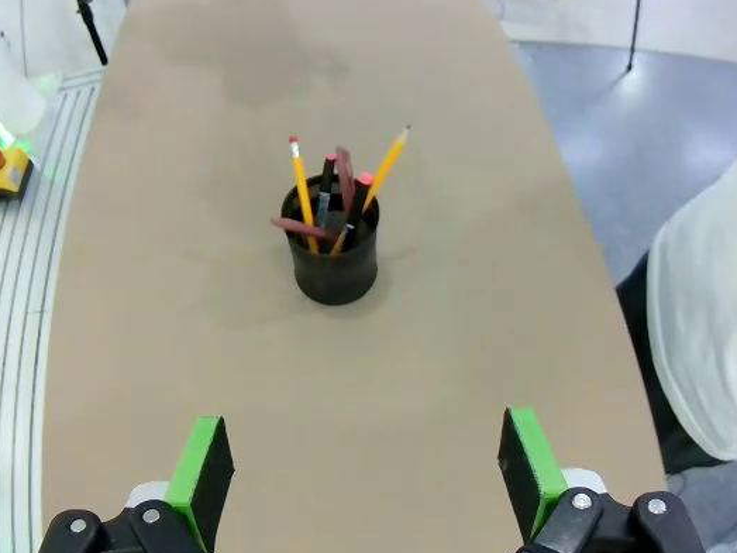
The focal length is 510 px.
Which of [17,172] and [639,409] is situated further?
[17,172]

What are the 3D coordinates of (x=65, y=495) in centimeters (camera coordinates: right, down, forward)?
(-28.7, 20.9, 39.6)

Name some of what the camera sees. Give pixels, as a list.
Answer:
- yellow-orange pen (385, 162)

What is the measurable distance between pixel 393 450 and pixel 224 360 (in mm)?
177

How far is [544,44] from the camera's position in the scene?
2151mm

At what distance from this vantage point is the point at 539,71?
6.755 ft

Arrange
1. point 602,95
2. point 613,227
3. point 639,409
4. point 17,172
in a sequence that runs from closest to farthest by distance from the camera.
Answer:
1. point 639,409
2. point 17,172
3. point 613,227
4. point 602,95

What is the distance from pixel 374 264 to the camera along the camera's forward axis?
0.478m

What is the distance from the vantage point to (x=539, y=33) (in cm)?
219.3

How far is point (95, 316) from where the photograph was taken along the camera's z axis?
481 mm

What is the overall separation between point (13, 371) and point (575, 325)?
2.331 feet

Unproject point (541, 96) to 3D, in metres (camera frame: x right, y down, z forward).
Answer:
(0.731, -0.754, 1.982)

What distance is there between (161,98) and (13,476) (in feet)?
1.789

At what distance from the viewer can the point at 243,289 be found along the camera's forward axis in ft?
1.635

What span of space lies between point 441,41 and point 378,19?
10.6cm

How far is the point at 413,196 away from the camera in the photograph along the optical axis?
55.2 cm

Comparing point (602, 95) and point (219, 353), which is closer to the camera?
point (219, 353)

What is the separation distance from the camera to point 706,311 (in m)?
0.482
